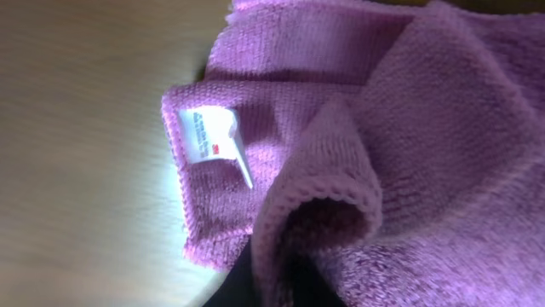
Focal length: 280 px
Query: If this image were projected onto a see-through screen, is the cloth at (385, 95) on the right or left for viewers on the projector's side?
Result: right
Query: Would someone who claims the cloth at (385, 95) lies left of the image centre be mistaken?
Result: yes
